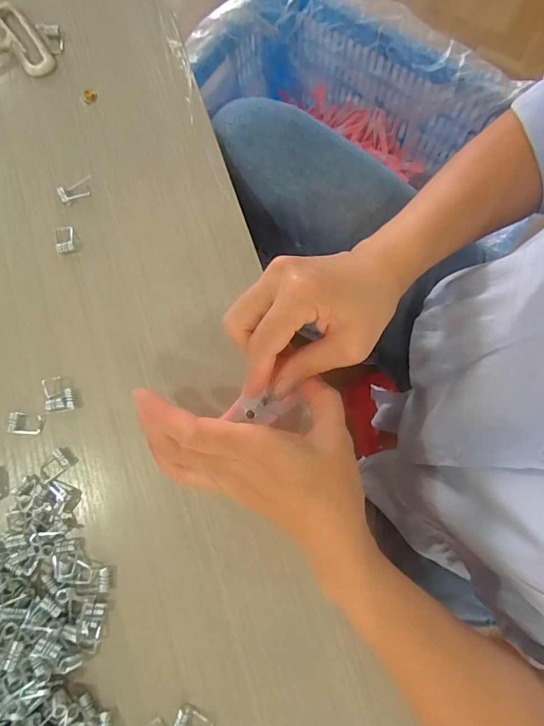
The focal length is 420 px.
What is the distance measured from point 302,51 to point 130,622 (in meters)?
1.03

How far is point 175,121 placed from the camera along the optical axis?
13.56 inches

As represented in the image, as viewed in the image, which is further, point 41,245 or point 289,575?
point 41,245

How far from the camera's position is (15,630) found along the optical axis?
0.26 metres

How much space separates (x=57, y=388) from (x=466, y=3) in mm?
1615

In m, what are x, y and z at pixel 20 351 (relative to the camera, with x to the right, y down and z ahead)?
(-0.191, -0.008, 0.321)

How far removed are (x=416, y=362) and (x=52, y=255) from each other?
1.045ft

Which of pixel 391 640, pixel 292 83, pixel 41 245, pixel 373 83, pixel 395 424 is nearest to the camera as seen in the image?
pixel 391 640

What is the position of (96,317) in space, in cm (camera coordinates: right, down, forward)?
(-13.2, -3.4, 31.7)

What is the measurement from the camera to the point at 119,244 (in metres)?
0.33

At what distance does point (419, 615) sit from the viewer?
0.23m

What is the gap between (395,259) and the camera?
0.26 m

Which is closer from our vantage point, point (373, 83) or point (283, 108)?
point (283, 108)

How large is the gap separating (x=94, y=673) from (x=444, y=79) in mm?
969

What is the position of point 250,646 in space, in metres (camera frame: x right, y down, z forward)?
(-0.014, 0.184, 0.272)

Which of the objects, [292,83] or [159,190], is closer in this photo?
[159,190]

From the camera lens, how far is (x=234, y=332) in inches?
9.63

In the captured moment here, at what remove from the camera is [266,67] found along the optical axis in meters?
0.92

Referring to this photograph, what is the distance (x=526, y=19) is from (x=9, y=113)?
163.5 centimetres

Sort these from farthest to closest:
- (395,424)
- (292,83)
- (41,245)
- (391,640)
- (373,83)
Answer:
(292,83), (373,83), (395,424), (41,245), (391,640)

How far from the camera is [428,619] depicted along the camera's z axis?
229 millimetres

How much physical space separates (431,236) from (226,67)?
0.76 m

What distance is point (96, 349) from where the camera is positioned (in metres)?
0.31
